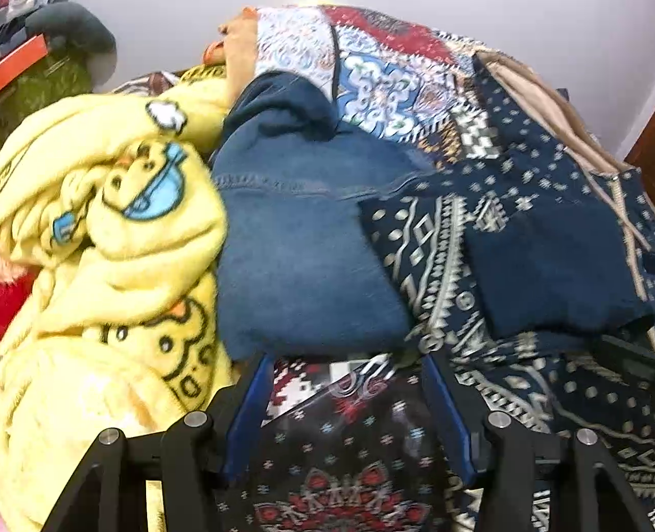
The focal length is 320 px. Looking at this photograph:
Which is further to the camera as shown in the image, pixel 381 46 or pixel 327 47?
pixel 381 46

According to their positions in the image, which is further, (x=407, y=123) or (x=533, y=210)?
(x=407, y=123)

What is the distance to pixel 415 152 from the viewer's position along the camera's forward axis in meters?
0.33

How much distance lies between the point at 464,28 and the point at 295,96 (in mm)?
1221

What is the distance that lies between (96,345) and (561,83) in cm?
191.9

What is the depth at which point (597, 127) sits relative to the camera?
1.26 meters

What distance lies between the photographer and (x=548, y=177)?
0.26 m

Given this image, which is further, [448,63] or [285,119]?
[448,63]

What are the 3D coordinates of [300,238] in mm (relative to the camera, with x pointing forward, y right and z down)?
(228, -20, -20)

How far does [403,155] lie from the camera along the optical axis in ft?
1.09

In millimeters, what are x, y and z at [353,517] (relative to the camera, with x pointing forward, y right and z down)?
(128, 11, 135)

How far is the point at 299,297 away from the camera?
202 mm

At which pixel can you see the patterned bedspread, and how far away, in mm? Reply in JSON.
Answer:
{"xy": [342, 521], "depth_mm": 128}

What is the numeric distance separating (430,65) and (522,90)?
0.504 feet

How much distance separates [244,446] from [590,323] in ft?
0.72

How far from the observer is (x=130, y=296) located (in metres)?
0.17

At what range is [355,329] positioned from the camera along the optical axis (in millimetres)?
199

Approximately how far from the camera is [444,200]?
236 mm
